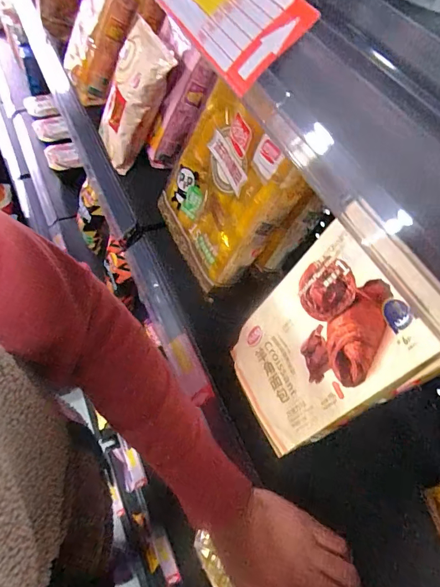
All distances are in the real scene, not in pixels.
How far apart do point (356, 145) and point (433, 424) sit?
1.421 feet

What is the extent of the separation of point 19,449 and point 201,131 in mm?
438

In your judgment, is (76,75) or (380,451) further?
(76,75)

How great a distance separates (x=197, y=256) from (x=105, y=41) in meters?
0.423

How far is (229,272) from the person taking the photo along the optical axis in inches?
19.42

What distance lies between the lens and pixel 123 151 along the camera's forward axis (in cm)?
63.6

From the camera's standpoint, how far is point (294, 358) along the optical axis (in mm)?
406

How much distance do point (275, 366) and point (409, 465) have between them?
0.228m

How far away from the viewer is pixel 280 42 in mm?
149

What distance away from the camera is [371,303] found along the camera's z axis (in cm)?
33.3

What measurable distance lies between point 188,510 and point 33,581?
155 mm

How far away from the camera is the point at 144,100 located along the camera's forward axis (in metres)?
0.570

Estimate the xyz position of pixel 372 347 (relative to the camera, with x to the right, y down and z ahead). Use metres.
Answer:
(0.126, 0.045, 0.333)

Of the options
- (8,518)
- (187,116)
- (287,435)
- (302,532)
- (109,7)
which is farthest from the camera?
(109,7)

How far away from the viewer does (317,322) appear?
381 millimetres

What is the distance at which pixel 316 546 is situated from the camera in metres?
0.356

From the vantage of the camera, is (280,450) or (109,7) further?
(109,7)

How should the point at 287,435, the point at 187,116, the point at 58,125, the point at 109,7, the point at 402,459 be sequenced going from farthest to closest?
the point at 58,125 > the point at 109,7 > the point at 187,116 > the point at 402,459 > the point at 287,435

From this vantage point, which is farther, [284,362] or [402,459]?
[402,459]

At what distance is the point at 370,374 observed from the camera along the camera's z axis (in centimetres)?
33.7

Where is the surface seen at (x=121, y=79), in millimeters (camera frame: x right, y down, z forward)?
(-146, -317, 596)

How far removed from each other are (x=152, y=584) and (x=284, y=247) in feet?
3.329

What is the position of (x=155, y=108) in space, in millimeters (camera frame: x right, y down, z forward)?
(-99, -282, 614)
